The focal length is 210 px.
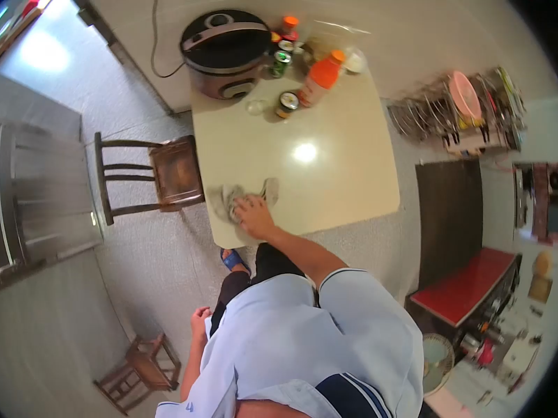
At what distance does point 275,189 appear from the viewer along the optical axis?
2.305ft

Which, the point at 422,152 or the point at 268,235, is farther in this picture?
the point at 422,152

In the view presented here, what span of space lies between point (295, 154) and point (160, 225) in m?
0.919

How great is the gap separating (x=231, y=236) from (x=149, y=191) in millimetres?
756

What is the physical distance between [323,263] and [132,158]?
4.056ft

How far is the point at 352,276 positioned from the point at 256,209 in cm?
39.2

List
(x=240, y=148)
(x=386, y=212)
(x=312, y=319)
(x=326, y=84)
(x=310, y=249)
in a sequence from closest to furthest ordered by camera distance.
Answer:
(x=312, y=319) → (x=310, y=249) → (x=326, y=84) → (x=240, y=148) → (x=386, y=212)

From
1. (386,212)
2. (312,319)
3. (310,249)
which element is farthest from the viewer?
(386,212)

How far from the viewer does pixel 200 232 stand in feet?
3.946

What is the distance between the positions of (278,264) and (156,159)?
74.7cm

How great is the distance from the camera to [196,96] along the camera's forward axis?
2.037 feet

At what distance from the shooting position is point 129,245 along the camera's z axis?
3.593ft

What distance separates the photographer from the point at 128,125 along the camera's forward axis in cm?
103.5

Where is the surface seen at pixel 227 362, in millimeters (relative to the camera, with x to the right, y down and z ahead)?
(-69, 224, 244)

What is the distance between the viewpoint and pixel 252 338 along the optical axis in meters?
0.285

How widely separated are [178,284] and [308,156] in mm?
1072

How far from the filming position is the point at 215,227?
67.8cm

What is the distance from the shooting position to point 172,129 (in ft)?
3.598

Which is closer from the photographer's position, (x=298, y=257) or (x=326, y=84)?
(x=298, y=257)

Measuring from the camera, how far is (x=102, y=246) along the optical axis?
1.010 m

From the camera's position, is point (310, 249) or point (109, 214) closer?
point (310, 249)

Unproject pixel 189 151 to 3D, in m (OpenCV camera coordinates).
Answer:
(-0.414, -0.273, 0.914)

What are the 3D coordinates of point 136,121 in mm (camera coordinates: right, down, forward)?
(-875, -558, 1039)
